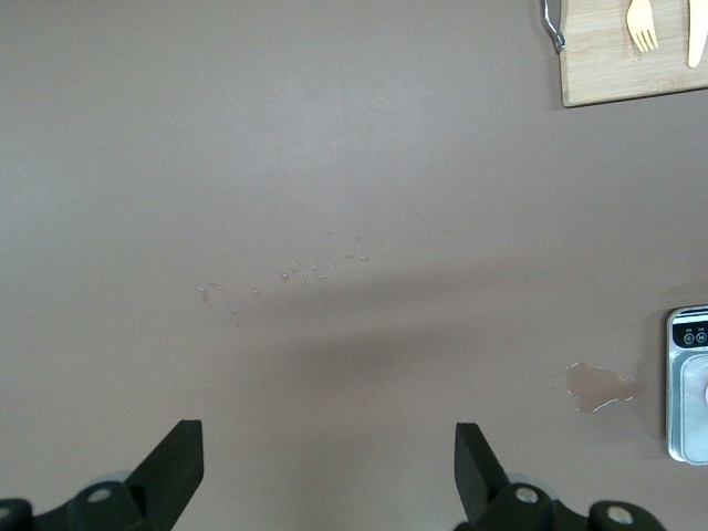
Can you tell how far point 41,269 is from the camera, in meters?
around 0.532 metres

What's the depth of point 315,351 in this frame, in meters?
around 0.547 metres

Not the pixel distance, the real one: how far is point 315,351 from point 230,49, in meters?
around 0.370 metres

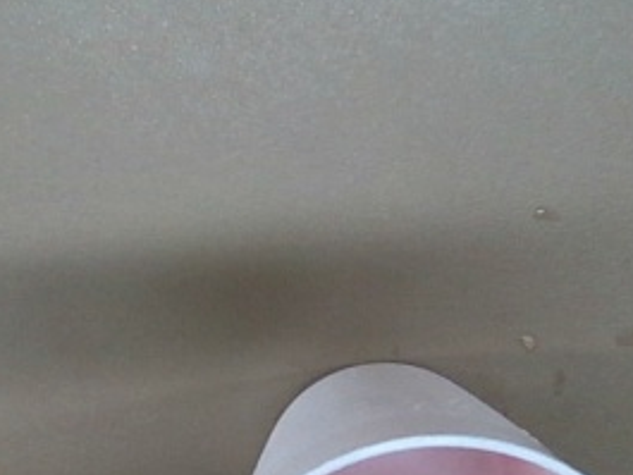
Can you tell how far point 271,213 is from the camera, in meters?
around 0.218 metres

What's the depth of point 342,268 in this frame, in meters?
around 0.220 metres

Not the pixel distance, the real one: how far is point 211,261 from point 240,142, in meters?
around 0.029 metres

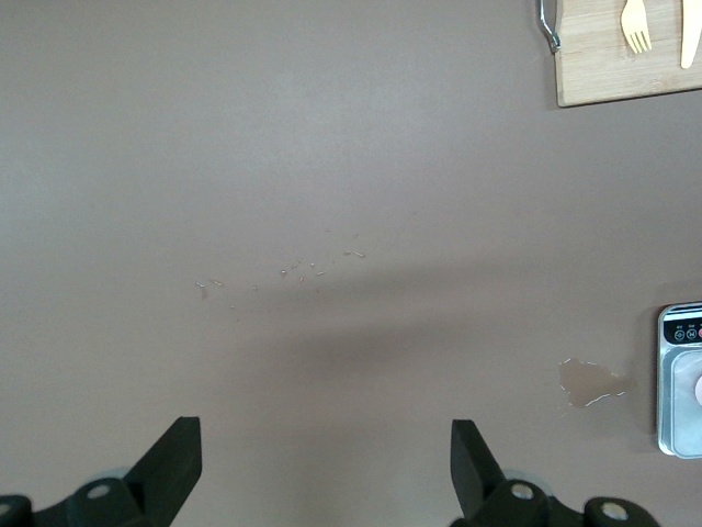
Can you tell how far point 350,452 is from the camera, in meters?
around 0.580 metres

What's the depth of point 219,425 in this frame, in meters?
around 0.574 metres

Not the pixel distance, the real one: how far is point 350,452 from point 616,105, in meters?
around 0.548 metres

